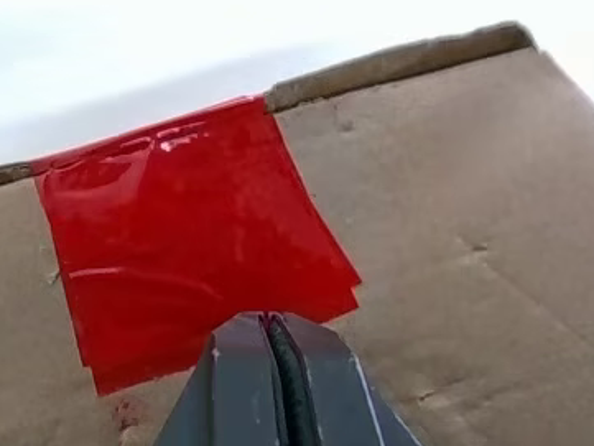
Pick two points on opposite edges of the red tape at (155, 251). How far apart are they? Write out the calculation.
Real span ≈ 4.7 cm
Edges: (63, 281), (311, 202)
Apparent span = sqrt((311 - 63)^2 + (281 - 202)^2) = 260 px
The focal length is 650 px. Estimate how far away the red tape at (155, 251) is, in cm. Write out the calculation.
Distance from the camera = focal length * real span / apparent span = 650 * 4.7 / 260 = 11.8 cm
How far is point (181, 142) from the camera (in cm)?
12.9
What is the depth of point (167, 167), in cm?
12.6
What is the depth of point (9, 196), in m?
0.124
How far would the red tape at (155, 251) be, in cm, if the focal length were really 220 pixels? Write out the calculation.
Distance from the camera = focal length * real span / apparent span = 220 * 4.7 / 260 = 4.0 cm
